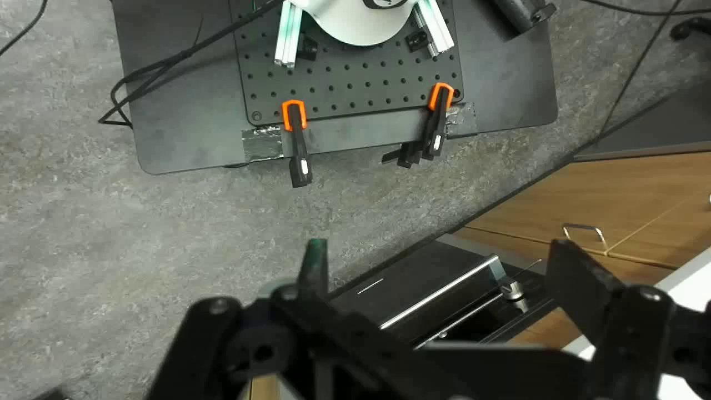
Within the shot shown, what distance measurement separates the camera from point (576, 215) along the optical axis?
94.0 centimetres

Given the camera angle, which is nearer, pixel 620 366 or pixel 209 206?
pixel 620 366

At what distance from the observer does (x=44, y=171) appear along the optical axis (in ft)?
3.992

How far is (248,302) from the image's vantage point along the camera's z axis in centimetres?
133.5

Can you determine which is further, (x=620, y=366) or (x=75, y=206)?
(x=75, y=206)

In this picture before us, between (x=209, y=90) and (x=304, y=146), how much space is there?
0.144m

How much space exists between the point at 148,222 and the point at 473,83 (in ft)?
3.589

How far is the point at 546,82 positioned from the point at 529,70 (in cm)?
3.6

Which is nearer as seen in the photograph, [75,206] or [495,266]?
[495,266]

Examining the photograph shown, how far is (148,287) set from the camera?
4.215 ft

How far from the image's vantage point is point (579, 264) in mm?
135

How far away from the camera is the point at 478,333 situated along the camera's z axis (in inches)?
28.32

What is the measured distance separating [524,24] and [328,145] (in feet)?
1.120

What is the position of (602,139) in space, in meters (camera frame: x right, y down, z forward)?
(0.909, -0.226, 1.506)

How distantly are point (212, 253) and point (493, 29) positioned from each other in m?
1.060

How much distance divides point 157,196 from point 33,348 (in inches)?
22.54

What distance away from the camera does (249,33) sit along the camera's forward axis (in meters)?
0.532

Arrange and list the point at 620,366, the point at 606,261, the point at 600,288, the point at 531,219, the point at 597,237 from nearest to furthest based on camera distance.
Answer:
1. the point at 620,366
2. the point at 600,288
3. the point at 606,261
4. the point at 597,237
5. the point at 531,219

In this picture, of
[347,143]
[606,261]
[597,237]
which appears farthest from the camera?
[597,237]

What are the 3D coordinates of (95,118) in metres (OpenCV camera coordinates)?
(-0.796, -0.252, 1.241)

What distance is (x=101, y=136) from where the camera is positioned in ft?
4.091

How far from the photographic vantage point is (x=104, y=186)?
1.253 metres

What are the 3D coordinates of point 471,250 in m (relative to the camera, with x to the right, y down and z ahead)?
(0.272, 0.118, 0.969)
